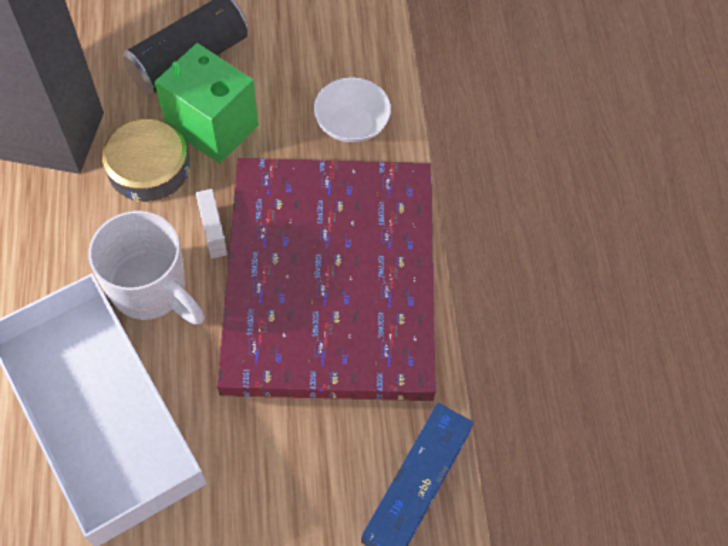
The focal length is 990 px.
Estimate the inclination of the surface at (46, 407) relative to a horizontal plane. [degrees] 0
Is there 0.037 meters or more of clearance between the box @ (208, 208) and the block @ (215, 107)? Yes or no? yes
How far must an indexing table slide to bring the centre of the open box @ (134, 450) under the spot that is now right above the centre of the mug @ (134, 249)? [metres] 0.134
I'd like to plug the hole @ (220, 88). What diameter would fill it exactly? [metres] 0.020
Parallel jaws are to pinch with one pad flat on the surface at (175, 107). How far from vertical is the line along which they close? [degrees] 90
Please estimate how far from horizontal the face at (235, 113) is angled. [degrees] 90
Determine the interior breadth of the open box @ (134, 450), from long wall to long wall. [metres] 0.104
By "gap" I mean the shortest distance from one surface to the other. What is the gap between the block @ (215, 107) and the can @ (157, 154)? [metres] 0.008
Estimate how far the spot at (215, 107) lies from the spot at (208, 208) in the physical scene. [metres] 0.100
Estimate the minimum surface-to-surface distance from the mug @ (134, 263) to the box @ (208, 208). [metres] 0.028
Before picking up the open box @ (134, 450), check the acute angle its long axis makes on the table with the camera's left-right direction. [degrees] 58
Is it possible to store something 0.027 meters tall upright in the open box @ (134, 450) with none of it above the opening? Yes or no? yes
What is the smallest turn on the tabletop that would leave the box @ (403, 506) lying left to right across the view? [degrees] 60
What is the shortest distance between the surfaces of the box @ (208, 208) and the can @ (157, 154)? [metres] 0.033
